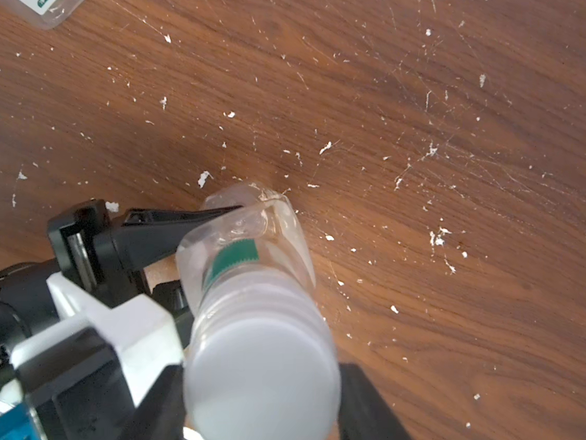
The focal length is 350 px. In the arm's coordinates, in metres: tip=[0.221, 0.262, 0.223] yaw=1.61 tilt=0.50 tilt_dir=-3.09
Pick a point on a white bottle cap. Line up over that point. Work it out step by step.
White bottle cap: at (262, 371)
Going straight down, the gripper lands at: (248, 383)
Error right in the picture: about 0.003 m
Error up in the picture: about 0.008 m
Picture right, in the arm's axes = (cos(yaw), sin(yaw)) = (cos(1.61), sin(1.61)) = (-0.039, 0.999)
Picture up, in the arm's axes = (-sin(yaw), cos(yaw)) = (-0.999, -0.039)
Move = error right * picture right + error up * picture up = 0.003 * (-0.039, 0.999) + 0.008 * (-0.999, -0.039) = (-0.008, 0.003) m
Goal = tip + move = (0.221, 0.262) + (-0.008, 0.003) = (0.213, 0.265) m
Length of the move = sqrt((-0.008)^2 + 0.003^2) = 0.009 m
Lined up already (within 0.02 m)? 0.009 < 0.02, so yes
